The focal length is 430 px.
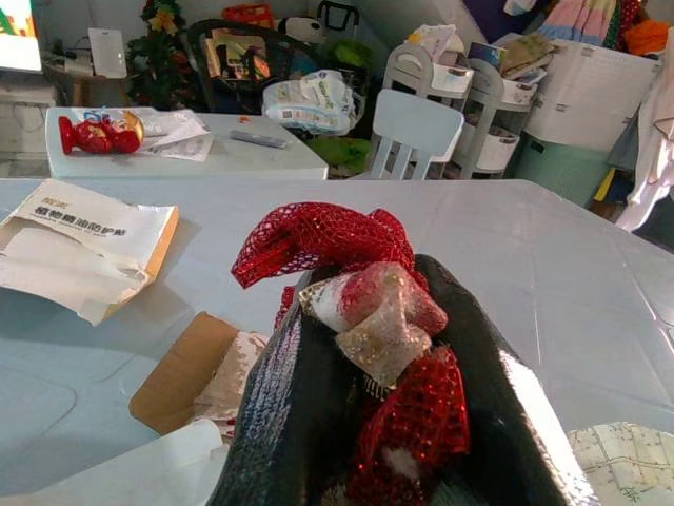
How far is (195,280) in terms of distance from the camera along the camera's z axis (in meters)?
0.28

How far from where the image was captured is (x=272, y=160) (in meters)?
1.24

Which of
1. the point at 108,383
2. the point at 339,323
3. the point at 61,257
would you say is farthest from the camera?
the point at 61,257

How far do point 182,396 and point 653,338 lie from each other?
37.4cm

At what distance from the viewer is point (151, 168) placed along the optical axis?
41.08 inches

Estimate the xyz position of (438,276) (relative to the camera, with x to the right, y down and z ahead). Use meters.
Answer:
(0.019, 0.005, 0.076)

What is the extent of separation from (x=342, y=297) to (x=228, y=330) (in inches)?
7.24

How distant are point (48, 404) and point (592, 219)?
2.136 ft

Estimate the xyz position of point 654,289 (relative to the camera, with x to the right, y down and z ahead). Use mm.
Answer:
(335, 45, 443)

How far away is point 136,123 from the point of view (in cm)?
106.3

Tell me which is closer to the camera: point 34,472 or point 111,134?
point 34,472

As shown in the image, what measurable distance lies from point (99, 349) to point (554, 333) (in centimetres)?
31.5

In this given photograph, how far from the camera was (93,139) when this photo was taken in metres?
1.01

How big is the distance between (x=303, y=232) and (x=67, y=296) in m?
0.20

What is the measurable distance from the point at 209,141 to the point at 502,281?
1066 millimetres

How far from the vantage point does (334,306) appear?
0.210 ft

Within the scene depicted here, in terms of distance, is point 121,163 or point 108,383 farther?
point 121,163

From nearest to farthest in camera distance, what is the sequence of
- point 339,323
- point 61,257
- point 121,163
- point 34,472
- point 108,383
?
point 339,323
point 34,472
point 108,383
point 61,257
point 121,163

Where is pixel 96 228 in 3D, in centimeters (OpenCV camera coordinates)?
(-16.5, -1.3, 29.8)

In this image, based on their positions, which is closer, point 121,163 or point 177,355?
point 177,355

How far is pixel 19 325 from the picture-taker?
8.82 inches

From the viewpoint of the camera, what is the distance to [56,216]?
0.30 metres

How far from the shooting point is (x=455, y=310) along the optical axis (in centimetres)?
6.9
